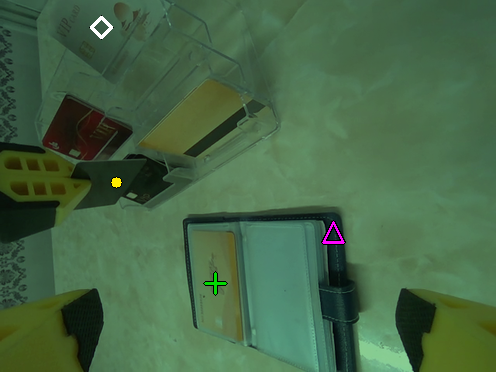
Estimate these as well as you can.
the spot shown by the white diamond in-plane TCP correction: Left 3.8 inches, up 3.2 inches.
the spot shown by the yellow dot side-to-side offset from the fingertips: Left 4.4 inches.
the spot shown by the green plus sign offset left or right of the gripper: Left 1.1 inches.
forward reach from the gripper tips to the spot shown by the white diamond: 6.2 inches.
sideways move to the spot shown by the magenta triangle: Right 2.0 inches.
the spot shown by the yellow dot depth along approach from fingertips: 6.6 inches.
